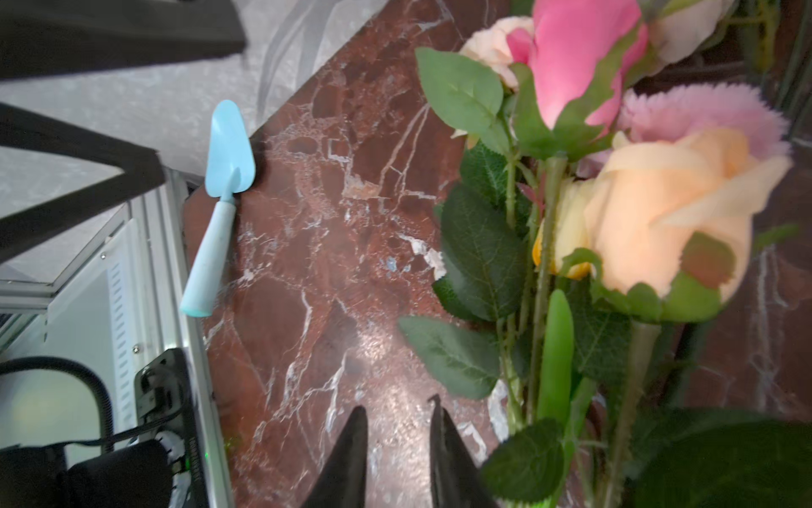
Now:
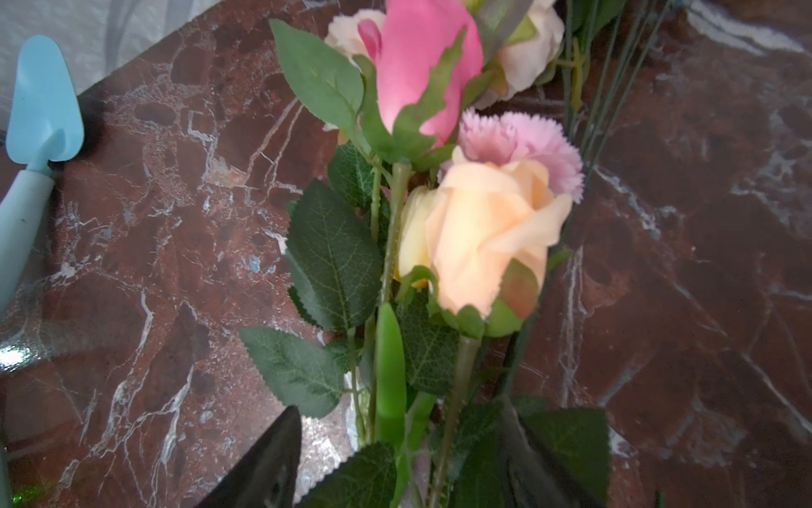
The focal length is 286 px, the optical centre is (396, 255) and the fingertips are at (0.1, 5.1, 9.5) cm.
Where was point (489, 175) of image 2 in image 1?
[662, 152]
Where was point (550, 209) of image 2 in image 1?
[751, 175]
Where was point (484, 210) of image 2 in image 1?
[656, 187]
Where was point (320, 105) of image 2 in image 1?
[456, 115]
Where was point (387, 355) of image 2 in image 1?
[557, 337]
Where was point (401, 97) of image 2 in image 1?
[565, 93]
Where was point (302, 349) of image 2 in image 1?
[458, 335]
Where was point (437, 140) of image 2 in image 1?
[604, 128]
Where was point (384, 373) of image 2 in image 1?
[551, 355]
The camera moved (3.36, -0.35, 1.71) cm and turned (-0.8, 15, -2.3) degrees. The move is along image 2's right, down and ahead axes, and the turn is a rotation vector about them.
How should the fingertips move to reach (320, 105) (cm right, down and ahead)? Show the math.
In image 1: (456, 115)
Lens distortion: small
Corrected for the turn = (456, 115) rotated by (0.8, -15, 2.3) degrees = (386, 114)
Shift in x = 386 - 320 = 66 px
Pixels from centre = 386 - 396 = -10 px
Depth = (focal length * move right - pixels from centre * move ahead) / shift = (286 * 3.36 - (-10) * 1.71) / 66 = (960.96 - (-17.1)) / 66 = 978.06 / 66 = 14.8 cm
Right of the camera ~ -3.9 cm
Down from the camera ~ -7.3 cm
From the fingertips = (right, down, depth) - fingertips = (-3.9, -7.3, 14.8) - (0.1, 5.1, 9.5) = (-4.0, -12.4, 5.3) cm
If I closed now, would that point be between the fingertips? no
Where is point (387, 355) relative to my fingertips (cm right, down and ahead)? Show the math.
In image 1: (557, 337)
Lens distortion: small
Corrected for the turn = (557, 337) rotated by (0.8, -15, 2.3) degrees = (466, 329)
Shift in x = 466 - 387 = 79 px
Pixels from centre = 466 - 396 = 70 px
Depth = (focal length * move right - pixels from centre * move ahead) / shift = (286 * 3.36 - 70 * 1.71) / 79 = (960.96 - 119.7) / 79 = 841.26 / 79 = 10.6 cm
Right of the camera ~ -0.3 cm
Down from the camera ~ 3.5 cm
From the fingertips = (right, down, depth) - fingertips = (-0.3, 3.5, 10.6) - (0.1, 5.1, 9.5) = (-0.4, -1.6, 1.1) cm
If I closed now, would that point be between the fingertips? no
